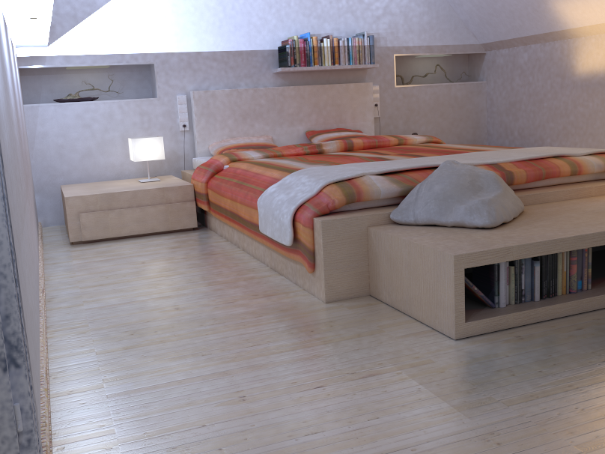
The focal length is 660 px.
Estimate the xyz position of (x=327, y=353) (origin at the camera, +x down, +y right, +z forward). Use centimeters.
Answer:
(43, 9, 227)

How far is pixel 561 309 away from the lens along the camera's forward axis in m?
2.47

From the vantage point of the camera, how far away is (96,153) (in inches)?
208

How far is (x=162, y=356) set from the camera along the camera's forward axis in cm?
233

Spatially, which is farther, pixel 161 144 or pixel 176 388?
pixel 161 144

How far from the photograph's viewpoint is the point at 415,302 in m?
2.54

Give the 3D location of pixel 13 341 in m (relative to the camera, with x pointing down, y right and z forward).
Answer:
(0.24, -0.60, 1.38)

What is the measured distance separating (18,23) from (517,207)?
2.87 metres

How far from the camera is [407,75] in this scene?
6.54 metres

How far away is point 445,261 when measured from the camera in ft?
7.59

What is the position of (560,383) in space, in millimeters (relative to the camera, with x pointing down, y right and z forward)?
(454, 750, 1933)

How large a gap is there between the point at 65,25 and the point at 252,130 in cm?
166

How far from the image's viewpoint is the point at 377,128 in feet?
20.2

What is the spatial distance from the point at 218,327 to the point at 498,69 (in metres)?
4.74

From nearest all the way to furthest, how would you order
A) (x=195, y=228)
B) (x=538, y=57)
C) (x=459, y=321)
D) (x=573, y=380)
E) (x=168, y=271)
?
(x=573, y=380), (x=459, y=321), (x=168, y=271), (x=195, y=228), (x=538, y=57)

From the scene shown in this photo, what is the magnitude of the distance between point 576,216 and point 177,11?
3751mm

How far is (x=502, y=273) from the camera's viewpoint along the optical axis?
7.99 ft

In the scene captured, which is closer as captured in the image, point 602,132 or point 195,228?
point 195,228

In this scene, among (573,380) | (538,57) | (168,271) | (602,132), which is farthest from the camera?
(538,57)

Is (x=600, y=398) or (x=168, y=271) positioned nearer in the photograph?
(x=600, y=398)

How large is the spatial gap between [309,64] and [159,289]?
3020mm

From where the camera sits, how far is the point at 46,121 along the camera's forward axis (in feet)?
16.8

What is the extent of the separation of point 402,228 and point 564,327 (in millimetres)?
748
